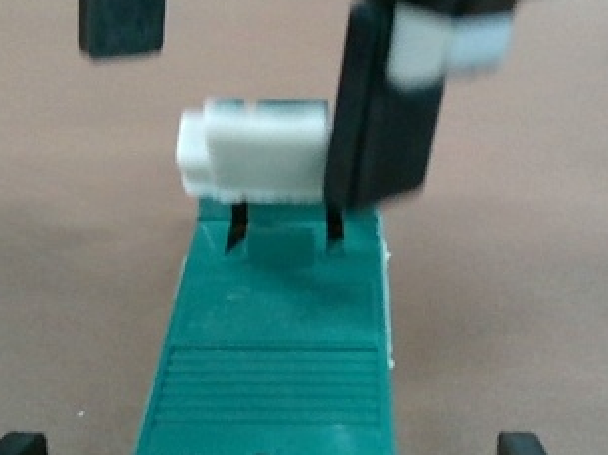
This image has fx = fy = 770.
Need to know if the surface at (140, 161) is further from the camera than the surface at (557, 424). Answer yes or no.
yes

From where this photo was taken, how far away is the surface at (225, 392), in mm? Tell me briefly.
The surface at (225, 392) sits 134 millimeters from the camera.

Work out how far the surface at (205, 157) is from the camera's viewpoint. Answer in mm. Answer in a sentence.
From the lens, the surface at (205, 157) is about 156 millimeters away.

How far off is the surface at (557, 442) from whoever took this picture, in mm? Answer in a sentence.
Judging by eye, the surface at (557, 442) is 164 millimeters from the camera.

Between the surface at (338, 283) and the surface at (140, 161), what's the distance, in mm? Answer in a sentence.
The distance separating the surface at (338, 283) and the surface at (140, 161) is roughly 128 millimeters.

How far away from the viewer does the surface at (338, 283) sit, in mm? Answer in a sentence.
The z-distance from the camera to the surface at (338, 283) is 158 millimeters.

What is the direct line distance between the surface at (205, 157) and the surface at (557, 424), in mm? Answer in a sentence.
The 3D distance between the surface at (205, 157) and the surface at (557, 424) comes to 95 millimeters.

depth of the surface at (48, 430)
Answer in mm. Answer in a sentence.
Looking through the camera, the surface at (48, 430) is about 166 millimeters away.

